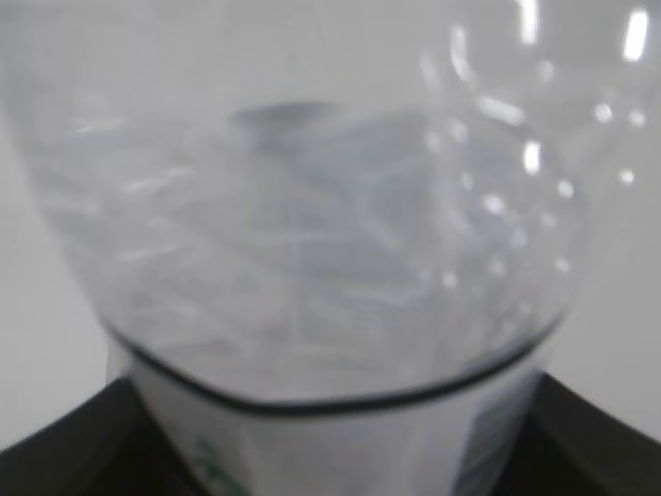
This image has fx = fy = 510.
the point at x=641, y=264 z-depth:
32.7 cm.
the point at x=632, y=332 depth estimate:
31.6 cm.
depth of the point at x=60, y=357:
35.8 cm.
